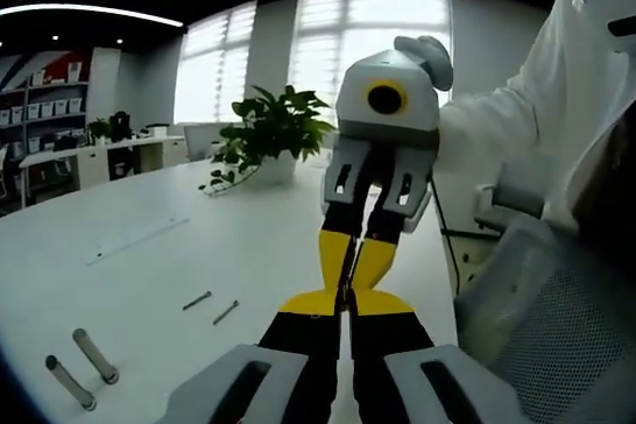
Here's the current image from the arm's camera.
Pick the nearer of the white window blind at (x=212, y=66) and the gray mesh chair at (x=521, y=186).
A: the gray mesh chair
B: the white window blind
A

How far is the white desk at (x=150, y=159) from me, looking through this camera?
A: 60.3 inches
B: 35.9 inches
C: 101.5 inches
C

